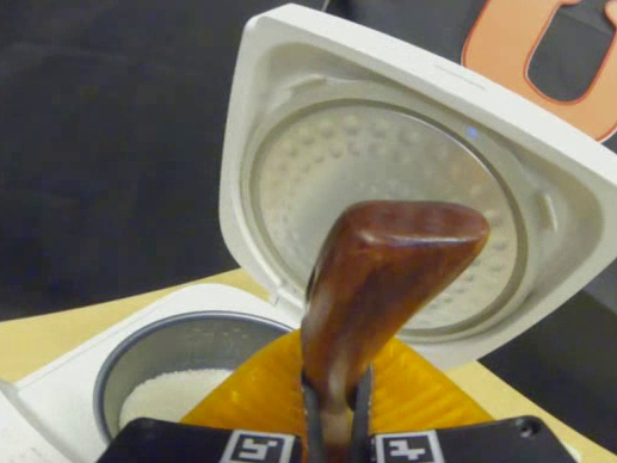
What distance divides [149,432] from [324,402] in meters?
0.050

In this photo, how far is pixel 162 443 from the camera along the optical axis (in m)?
0.072

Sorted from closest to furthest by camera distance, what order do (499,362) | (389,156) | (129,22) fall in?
(389,156) < (129,22) < (499,362)

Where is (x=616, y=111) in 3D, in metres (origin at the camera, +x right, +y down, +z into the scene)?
(0.438, -0.175, 0.389)

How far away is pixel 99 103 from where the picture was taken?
0.588 metres

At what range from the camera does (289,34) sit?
160mm

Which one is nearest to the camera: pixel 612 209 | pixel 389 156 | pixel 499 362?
pixel 612 209

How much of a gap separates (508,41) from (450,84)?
500mm

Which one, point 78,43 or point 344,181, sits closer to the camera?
point 344,181

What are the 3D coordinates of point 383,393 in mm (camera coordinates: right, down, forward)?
(21, 55, 103)

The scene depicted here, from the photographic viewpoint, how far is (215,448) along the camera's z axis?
7.2cm

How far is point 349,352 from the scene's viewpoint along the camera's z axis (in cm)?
9.9

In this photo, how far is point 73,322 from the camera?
0.408 metres

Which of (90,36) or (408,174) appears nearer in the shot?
(408,174)

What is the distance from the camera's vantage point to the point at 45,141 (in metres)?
0.652

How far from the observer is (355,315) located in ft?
0.291

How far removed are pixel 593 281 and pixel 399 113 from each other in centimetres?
52.0

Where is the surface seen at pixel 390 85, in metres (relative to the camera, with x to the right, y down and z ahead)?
(0.037, -0.074, 0.159)

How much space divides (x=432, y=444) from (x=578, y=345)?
0.617 meters

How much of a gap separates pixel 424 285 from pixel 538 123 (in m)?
0.118

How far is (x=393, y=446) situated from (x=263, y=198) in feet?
0.650

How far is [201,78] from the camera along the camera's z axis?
615 mm

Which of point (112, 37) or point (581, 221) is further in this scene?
point (112, 37)
